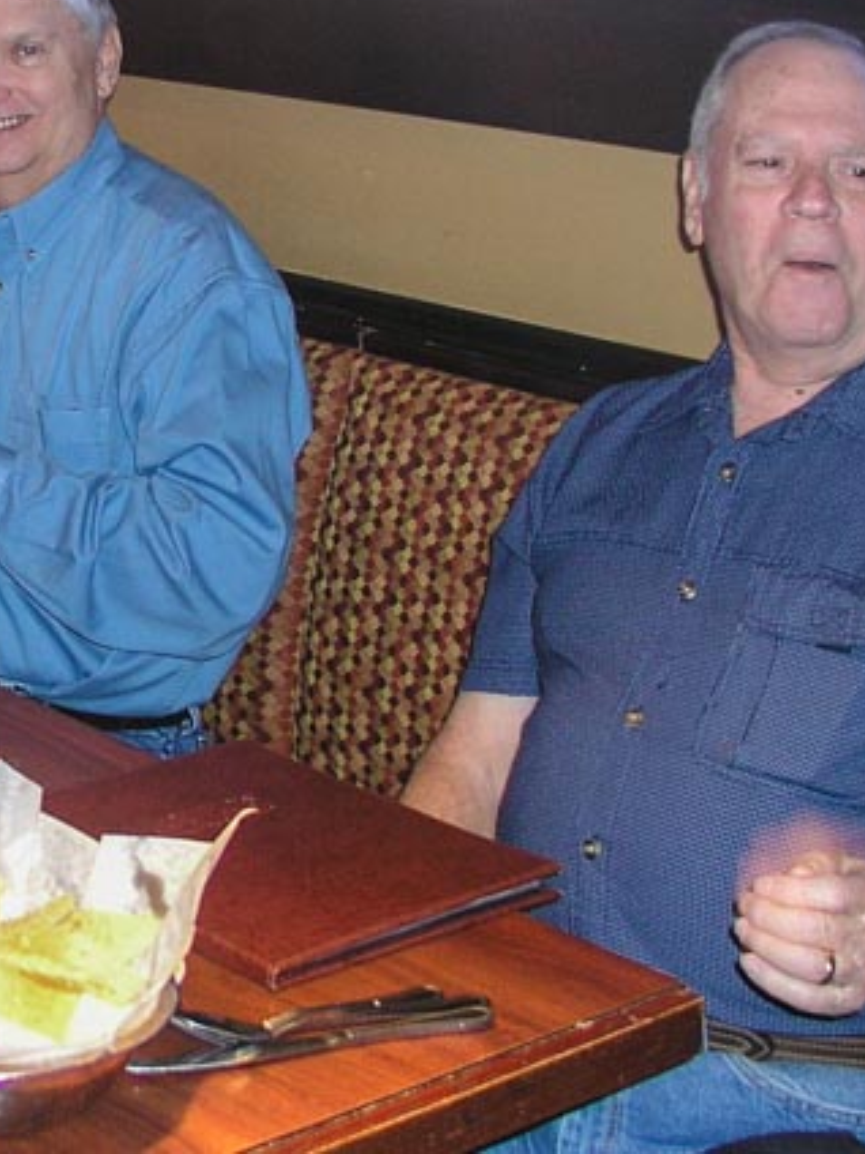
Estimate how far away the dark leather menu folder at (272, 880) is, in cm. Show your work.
Endpoints: (47, 801), (552, 877)
True span ~ 36.9 cm
Span in pixels = sqrt((552 - 47)**2 + (877 - 801)**2) = 511 px
Focal length ~ 2490 px
Depth = focal length * true span / span in pixels = 2490 * 36.9 / 511 = 179.8 cm
